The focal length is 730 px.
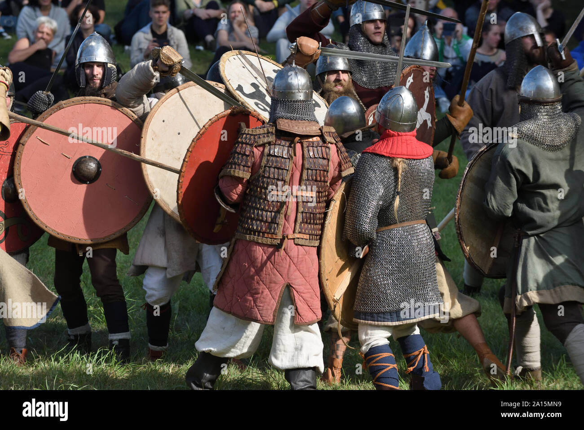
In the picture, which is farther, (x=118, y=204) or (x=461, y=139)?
(x=461, y=139)

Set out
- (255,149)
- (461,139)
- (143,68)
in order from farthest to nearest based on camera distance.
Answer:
1. (461,139)
2. (143,68)
3. (255,149)

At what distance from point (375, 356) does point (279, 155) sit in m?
1.16

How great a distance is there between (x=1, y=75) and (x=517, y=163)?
2.85 m

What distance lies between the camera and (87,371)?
4.38 metres

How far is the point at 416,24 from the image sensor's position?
405 inches

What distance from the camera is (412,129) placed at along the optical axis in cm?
387

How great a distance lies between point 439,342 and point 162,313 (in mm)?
1898

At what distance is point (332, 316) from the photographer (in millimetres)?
4477

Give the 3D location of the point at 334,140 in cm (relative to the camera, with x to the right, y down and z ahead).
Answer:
(22, -39, 382)

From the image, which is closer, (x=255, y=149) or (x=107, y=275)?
(x=255, y=149)

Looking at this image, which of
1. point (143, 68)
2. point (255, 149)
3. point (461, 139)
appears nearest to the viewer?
point (255, 149)

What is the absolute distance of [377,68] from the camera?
17.9 feet

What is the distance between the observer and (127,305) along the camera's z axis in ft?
19.7

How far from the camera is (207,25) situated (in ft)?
38.6

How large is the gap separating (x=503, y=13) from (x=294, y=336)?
26.4 ft

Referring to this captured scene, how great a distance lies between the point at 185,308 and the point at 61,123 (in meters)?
2.11

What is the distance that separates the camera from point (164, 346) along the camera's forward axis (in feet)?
16.0

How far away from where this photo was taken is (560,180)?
4.09m

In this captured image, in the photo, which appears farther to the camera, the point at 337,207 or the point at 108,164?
the point at 108,164

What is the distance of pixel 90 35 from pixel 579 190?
3226 millimetres

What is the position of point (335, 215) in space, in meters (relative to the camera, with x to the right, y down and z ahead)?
(0.23, 0.00, 3.84)

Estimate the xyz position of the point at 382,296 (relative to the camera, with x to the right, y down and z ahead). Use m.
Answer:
(0.47, 0.43, 3.83)
